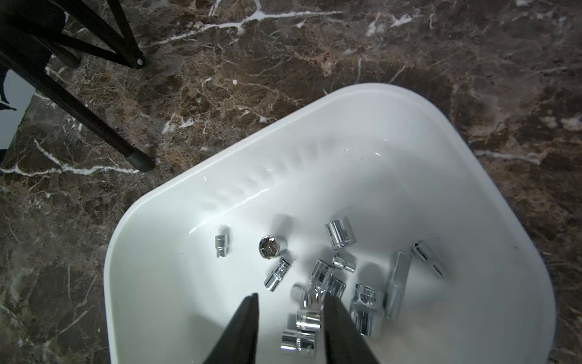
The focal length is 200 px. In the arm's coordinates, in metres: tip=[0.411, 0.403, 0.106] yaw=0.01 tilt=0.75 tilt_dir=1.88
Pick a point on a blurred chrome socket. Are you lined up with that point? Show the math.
Blurred chrome socket: pixel (310, 296)
Where the gripper would land if it went straight down: (314, 275)
Gap right in the picture ~ -0.004 m
Gap up in the picture ~ -0.016 m
Picture right, in the arm's axes = (cos(yaw), sin(yaw)) = (cos(0.01), sin(0.01)) = (1.000, 0.010)
Picture up, in the arm's axes = (-sin(yaw), cos(yaw)) = (-0.010, 1.000)
Move = gap right * picture right + gap up * picture up = -0.004 * (1.000, 0.010) + (-0.016) * (-0.010, 1.000) = (-0.004, -0.016) m
Goal = tip + move = (0.411, 0.403) + (-0.004, -0.016) = (0.407, 0.387) m
Length of the move = sqrt((-0.004)**2 + (-0.016)**2) = 0.016 m
Lined up (within 0.02 m)? 0.016 < 0.02, so yes
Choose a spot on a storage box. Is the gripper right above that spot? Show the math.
Storage box: pixel (314, 163)
Where the gripper would land if it went straight down: (314, 275)
Gap right in the picture ~ 0.003 m
Gap up in the picture ~ 0.089 m
Picture right, in the arm's axes = (cos(yaw), sin(yaw)) = (cos(0.01), sin(0.01)) = (1.000, 0.010)
Picture up, in the arm's axes = (-sin(yaw), cos(yaw)) = (-0.010, 1.000)
Move = gap right * picture right + gap up * picture up = 0.003 * (1.000, 0.010) + 0.089 * (-0.010, 1.000) = (0.002, 0.089) m
Goal = tip + move = (0.411, 0.403) + (0.002, 0.089) = (0.413, 0.492) m
Length of the move = sqrt(0.002**2 + 0.089**2) = 0.089 m
Lined up (within 0.02 m)? 0.089 >= 0.02, so no
